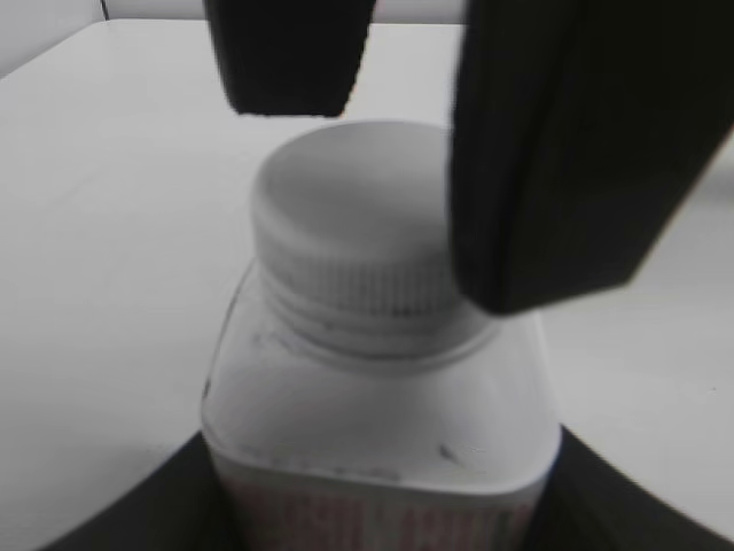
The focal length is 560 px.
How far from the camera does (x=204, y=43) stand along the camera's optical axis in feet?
1.666

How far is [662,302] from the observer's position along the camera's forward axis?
25.5 centimetres

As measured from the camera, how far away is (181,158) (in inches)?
14.06

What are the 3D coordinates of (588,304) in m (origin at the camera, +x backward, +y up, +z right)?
(-0.253, -0.020, 0.098)

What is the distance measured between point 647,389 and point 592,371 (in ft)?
0.068

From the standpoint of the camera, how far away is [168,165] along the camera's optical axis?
351mm

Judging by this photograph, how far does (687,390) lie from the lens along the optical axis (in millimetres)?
220

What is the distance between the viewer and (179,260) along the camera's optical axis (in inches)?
11.27

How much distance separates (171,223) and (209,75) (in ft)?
0.638

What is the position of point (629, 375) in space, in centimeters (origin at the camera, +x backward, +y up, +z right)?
(-22.4, -4.6, 10.2)

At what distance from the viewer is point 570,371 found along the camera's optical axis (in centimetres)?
22.5

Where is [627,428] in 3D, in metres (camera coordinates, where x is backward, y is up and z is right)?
(-0.207, -0.062, 0.094)

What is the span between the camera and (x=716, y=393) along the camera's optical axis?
0.220m

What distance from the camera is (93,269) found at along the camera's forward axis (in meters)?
0.279
